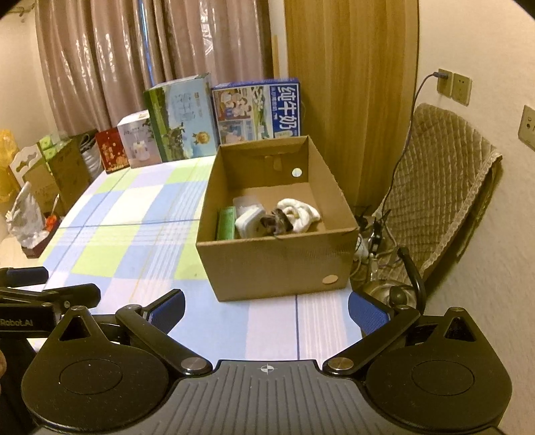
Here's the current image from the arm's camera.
Question: If I'm looking through this camera, how far away is the green packet at pixel column 226, row 223?
Answer: 44.7 cm.

Question: Can I get the width of the open cardboard box at pixel column 268, row 264?
Answer: I'd put it at 21.8 cm.

Question: In terms of distance to the camera, which is greater: the kettle at pixel column 395, row 288 or the padded chair at pixel column 445, row 187?
Answer: The padded chair is further.

Question: between the white cloth roll at pixel column 301, row 212 and the open cardboard box at pixel column 268, row 264 which is further from camera
Answer: The white cloth roll, it's more distant.

